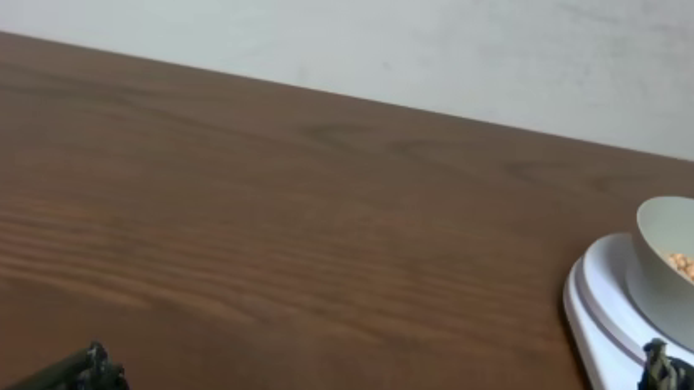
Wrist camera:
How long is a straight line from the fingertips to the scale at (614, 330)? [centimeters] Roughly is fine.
27 cm

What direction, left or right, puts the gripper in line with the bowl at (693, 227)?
right

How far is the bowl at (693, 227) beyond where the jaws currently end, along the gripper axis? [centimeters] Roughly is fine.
26 cm

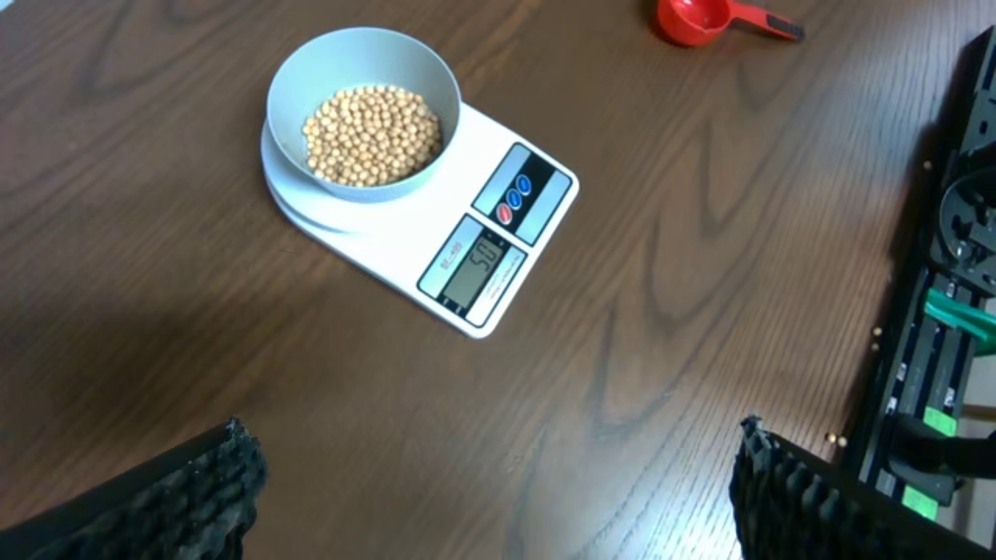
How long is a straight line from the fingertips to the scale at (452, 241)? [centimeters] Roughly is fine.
28 cm

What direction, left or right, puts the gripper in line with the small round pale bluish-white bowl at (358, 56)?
left

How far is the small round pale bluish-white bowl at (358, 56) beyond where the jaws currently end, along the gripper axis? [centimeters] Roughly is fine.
31 cm

